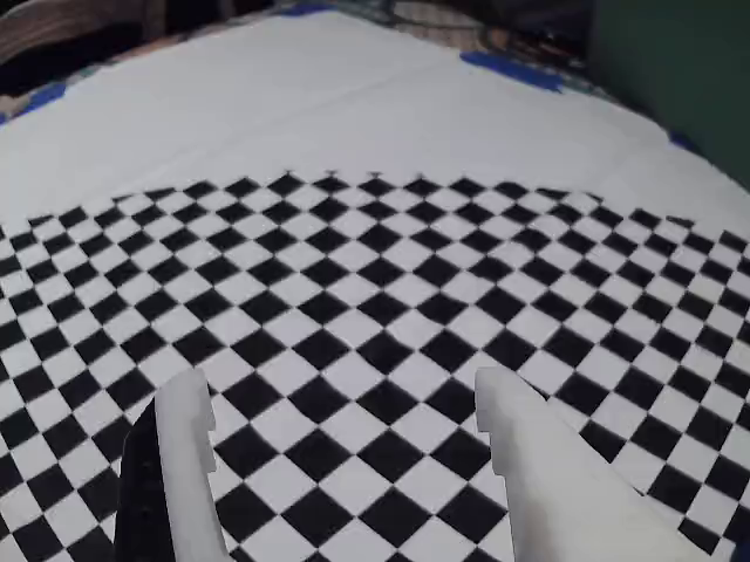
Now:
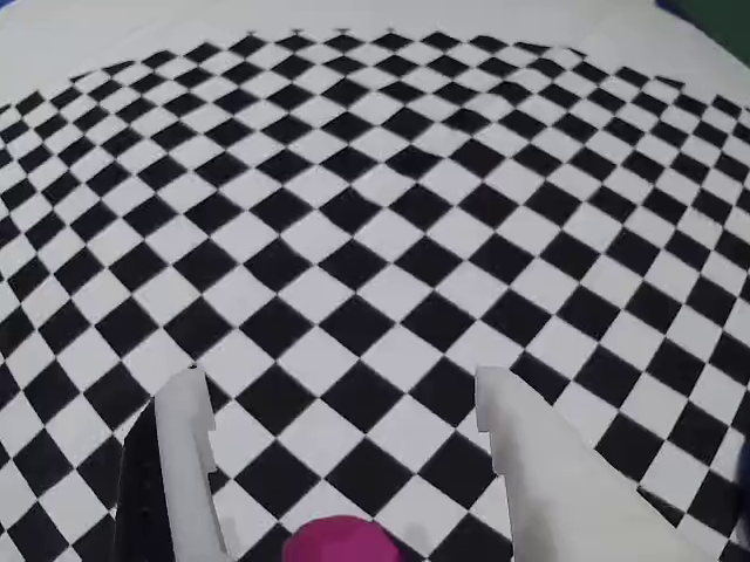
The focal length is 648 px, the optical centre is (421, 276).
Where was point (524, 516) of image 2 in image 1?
on the gripper
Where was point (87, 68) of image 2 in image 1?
[128, 190]
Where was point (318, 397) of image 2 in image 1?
[352, 514]
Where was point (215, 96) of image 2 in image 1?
[255, 233]
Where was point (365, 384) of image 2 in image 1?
[394, 505]
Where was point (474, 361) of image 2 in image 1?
[492, 486]
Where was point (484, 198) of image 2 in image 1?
[505, 342]
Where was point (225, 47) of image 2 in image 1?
[264, 184]
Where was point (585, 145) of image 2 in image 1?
[599, 290]
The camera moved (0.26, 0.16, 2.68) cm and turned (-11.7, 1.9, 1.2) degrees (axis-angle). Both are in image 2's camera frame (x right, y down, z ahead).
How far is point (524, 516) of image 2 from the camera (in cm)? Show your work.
Match in image 1: it moves with the camera, so can't triangulate
Depth: about 8.3 cm
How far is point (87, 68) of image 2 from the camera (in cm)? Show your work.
Match in image 1: (128, 190)
Lens distortion: too large to triangulate
Depth: about 33.2 cm
